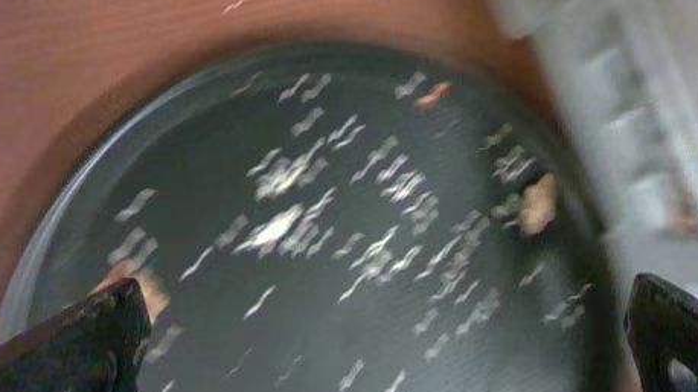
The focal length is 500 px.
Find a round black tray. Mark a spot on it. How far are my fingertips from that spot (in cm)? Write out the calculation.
Where the fingertips would meet: at (386, 304), depth ≈ 9.5 cm
Round black tray: at (270, 334), depth ≈ 28.9 cm
Ahead = object depth - fingertip depth = 28.9 - 9.5 = 19.4 cm
Right of the fingertips ≈ -7.0 cm
Down from the fingertips ≈ 8.6 cm
Straight-line distance = √(ahead² + right² + down²) = √(19.4² + (-7.0)² + 8.6²) = 22.3 cm
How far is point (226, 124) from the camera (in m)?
0.30
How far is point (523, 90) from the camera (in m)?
0.36
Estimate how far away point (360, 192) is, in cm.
31.6
